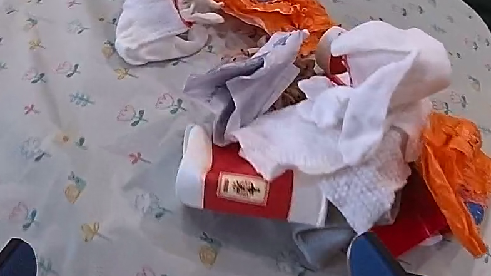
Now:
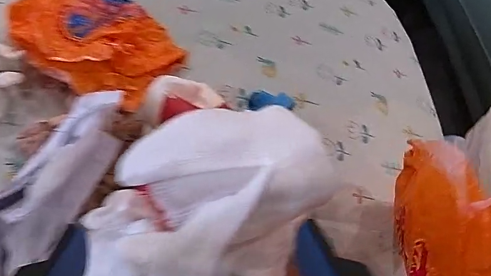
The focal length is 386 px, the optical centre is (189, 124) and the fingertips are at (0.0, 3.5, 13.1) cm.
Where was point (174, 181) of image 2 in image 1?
[360, 55]
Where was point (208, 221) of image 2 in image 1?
[384, 73]
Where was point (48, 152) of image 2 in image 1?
[269, 48]
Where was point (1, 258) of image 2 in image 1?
[230, 109]
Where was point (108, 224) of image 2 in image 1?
[314, 84]
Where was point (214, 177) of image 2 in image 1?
[385, 55]
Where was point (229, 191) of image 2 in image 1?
[394, 61]
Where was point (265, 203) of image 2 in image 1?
[414, 71]
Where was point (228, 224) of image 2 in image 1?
[395, 76]
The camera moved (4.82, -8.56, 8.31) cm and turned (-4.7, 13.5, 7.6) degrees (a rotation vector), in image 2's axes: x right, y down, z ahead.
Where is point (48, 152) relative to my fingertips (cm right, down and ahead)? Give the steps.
Same point in image 1: (269, 48)
Lens distortion: small
Without the rotation = (269, 48) rotated by (4.7, -13.5, -7.6) degrees = (165, 12)
Disparity in y = 12 - 152 = -140 px
Pixels from centre = 12 - 124 = -112 px
Depth = (focal length * move down - pixels from centre * move ahead) / disparity = (386 * (-8.56) - (-112) * 8.31) / (-140) = (-3304.16 - (-930.72)) / (-140) = -2373.44 / (-140) = 17.0 cm
Right of the camera ~ -6.5 cm
Down from the camera ~ 1.3 cm
Offset = (right, down, depth) - fingertips = (-6.5, 1.3, 17.0) - (0.0, 3.5, 13.1) = (-6.5, -2.2, 3.9) cm
Between the fingers? no
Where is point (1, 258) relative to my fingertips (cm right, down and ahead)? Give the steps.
Same point in image 1: (230, 109)
Lens distortion: too large to triangulate
Depth ~ 14.9 cm
Right of the camera ~ -8.3 cm
Down from the camera ~ 5.9 cm
Offset = (right, down, depth) - fingertips = (-8.3, 5.9, 14.9) - (0.0, 3.5, 13.1) = (-8.3, 2.4, 1.8) cm
Between the fingers? no
